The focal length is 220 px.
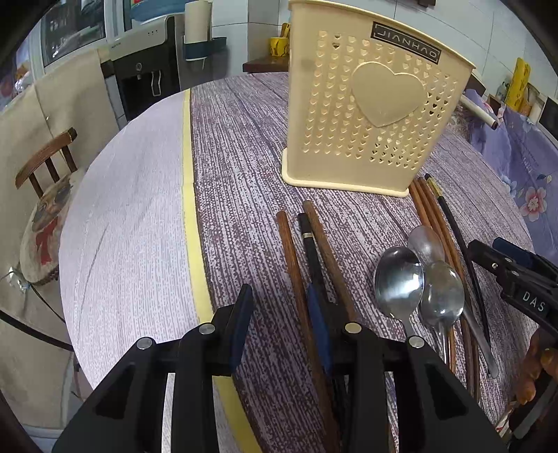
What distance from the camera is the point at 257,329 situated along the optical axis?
0.378 ft

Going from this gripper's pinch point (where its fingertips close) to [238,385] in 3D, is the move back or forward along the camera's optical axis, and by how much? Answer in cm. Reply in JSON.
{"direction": "back", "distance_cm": 3.6}

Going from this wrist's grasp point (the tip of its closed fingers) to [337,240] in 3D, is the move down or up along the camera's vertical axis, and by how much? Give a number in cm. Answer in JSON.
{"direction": "up", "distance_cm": 3.0}

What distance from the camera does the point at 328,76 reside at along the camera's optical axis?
10.5 cm

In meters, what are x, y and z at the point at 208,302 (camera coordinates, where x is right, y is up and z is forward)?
(-0.044, -0.042, 0.122)

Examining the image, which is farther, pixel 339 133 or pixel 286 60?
pixel 286 60

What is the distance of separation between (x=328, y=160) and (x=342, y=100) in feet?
0.177

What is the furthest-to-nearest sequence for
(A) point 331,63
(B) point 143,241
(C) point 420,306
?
(B) point 143,241, (C) point 420,306, (A) point 331,63

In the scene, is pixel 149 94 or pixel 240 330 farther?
pixel 149 94

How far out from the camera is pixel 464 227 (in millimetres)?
172

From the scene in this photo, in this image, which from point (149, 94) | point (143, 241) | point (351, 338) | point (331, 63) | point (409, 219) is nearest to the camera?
point (351, 338)

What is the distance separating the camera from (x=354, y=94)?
112 mm

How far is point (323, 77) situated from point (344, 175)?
90mm

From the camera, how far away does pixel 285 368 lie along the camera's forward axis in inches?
4.02

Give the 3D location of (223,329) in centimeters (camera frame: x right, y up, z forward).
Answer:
(-2.2, -3.8, 7.7)

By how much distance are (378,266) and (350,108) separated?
108 millimetres

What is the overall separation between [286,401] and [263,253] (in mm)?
96

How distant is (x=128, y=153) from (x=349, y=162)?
26.6 centimetres

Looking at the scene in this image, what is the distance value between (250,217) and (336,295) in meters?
0.086

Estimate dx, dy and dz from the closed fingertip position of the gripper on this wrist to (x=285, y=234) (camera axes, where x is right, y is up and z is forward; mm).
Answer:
(4, 35, 22)

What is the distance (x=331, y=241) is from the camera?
0.503 ft

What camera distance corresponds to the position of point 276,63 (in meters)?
0.605

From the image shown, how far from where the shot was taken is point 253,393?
9.2cm

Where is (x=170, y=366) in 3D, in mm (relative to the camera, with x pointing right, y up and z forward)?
(-40, -48, 59)

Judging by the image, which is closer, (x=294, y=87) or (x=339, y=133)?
(x=294, y=87)

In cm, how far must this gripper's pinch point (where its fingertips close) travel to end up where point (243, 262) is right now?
3.0

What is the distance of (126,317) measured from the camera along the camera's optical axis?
0.109 meters
